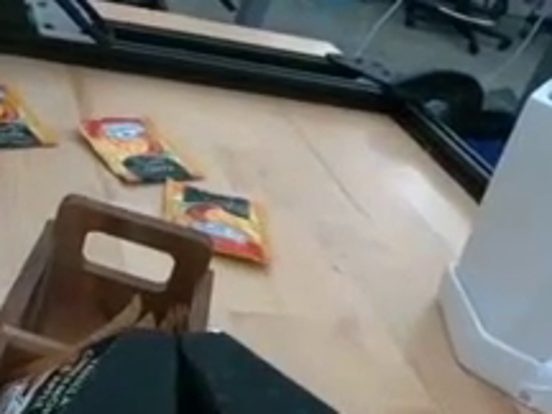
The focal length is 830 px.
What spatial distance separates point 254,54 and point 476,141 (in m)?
0.20

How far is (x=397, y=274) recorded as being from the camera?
0.53 m

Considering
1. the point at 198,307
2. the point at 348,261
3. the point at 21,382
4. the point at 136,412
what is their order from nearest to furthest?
the point at 136,412 → the point at 21,382 → the point at 198,307 → the point at 348,261

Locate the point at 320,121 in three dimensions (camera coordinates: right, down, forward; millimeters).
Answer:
(33, -71, 711)

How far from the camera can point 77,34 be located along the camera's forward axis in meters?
0.65

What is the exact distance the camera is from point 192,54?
705 mm

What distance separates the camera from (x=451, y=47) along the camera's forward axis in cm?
392.9

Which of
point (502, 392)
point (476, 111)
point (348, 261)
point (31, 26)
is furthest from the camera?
point (476, 111)

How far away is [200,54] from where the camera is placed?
71.5 cm

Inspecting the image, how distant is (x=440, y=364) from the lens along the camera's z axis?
0.46 metres

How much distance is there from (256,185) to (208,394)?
490 millimetres

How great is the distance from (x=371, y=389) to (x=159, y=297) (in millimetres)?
121

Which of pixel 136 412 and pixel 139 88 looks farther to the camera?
pixel 139 88

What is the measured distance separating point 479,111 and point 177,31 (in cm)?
27.8

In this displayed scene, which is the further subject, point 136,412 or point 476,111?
point 476,111

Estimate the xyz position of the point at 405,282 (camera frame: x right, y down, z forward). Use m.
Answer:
(0.074, 0.045, 0.524)

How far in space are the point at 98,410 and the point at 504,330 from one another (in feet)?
1.31

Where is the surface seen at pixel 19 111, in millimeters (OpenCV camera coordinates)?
(-173, -65, 537)

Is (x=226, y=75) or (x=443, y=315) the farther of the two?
(x=226, y=75)

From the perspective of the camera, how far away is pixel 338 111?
0.75 metres

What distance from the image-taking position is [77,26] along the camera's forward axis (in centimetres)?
65.5

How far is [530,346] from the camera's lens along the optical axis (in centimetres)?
44.5

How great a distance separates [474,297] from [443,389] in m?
0.05
